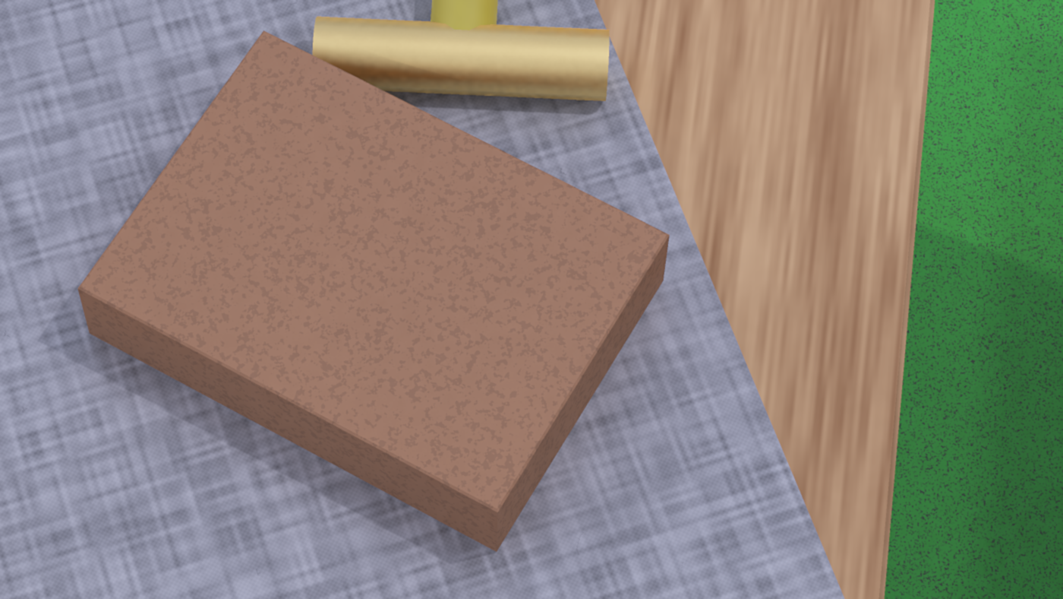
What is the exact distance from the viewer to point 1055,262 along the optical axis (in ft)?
6.508

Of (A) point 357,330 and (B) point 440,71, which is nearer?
(A) point 357,330

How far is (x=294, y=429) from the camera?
100.9cm

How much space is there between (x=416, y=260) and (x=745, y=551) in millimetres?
154

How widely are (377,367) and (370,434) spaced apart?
0.025 m

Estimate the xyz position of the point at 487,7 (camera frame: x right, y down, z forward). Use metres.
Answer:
(-0.017, -0.110, 1.080)

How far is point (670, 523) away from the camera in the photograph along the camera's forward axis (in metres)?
1.011

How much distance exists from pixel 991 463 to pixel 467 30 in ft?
3.049

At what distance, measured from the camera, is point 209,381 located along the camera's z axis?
1.014m

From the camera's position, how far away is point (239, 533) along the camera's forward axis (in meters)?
1.006

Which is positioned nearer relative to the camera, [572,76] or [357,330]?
[357,330]

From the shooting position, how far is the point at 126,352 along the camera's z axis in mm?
1034

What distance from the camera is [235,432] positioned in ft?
3.356

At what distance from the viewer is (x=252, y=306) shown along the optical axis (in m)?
1.004

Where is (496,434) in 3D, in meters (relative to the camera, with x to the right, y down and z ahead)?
(-0.012, 0.046, 0.984)

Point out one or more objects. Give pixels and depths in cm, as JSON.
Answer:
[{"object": "hammer", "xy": [468, 54], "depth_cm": 106.7}]

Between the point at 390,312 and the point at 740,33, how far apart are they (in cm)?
19.6
